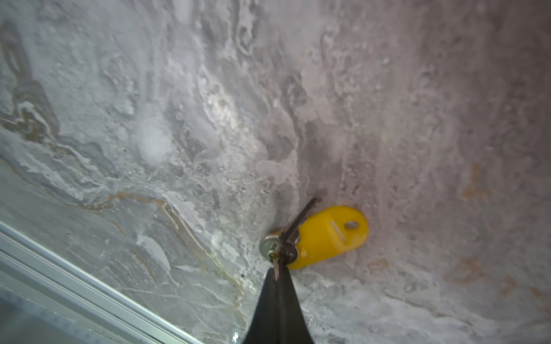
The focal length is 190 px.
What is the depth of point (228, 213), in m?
0.090
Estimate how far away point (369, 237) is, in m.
0.083
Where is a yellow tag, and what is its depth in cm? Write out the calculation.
Pixel: (335, 231)
Endpoints: (297, 244), (365, 219)
Size in pixels = √((365 − 297)² + (244 − 219)²) = 72 px
True size ≈ 3.1 cm
Depth = focal length × true size / size in pixels = 190 × 3.1 / 72 = 8.2 cm
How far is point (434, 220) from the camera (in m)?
0.074
